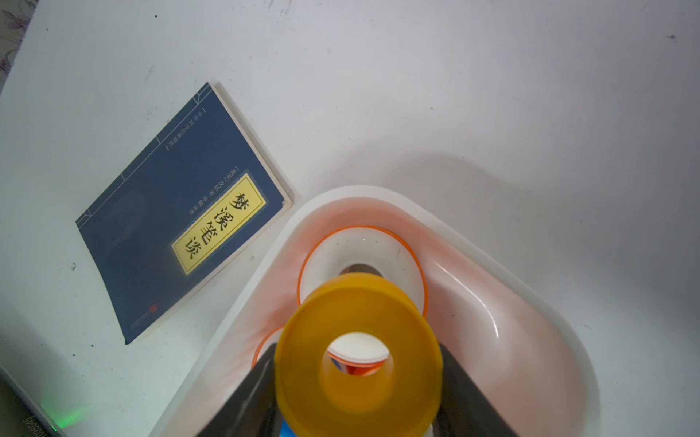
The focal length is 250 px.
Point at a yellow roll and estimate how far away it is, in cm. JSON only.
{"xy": [329, 402], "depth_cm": 8.3}
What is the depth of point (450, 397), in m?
0.07
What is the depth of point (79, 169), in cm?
25.2
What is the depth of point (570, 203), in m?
0.16
